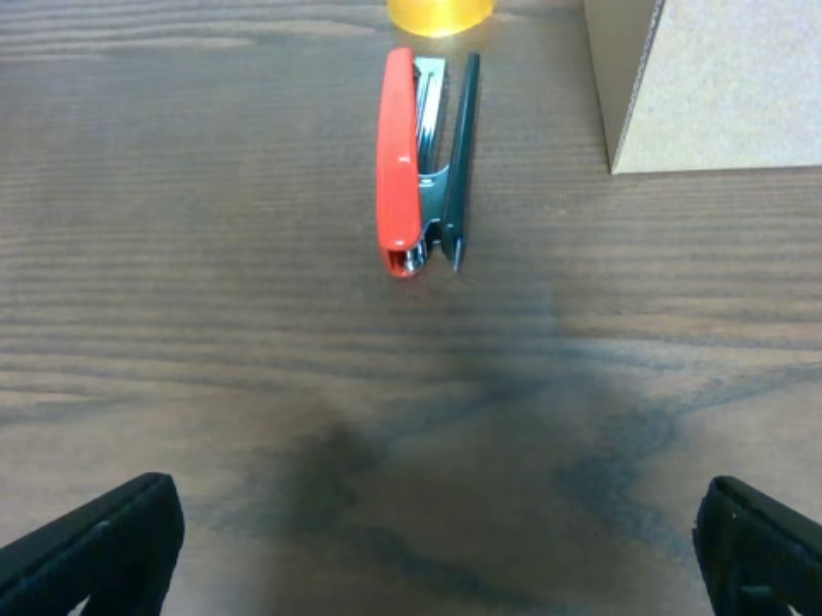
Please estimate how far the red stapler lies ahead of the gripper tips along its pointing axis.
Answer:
129 mm along the approach axis.
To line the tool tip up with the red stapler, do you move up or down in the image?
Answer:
Looks like up.
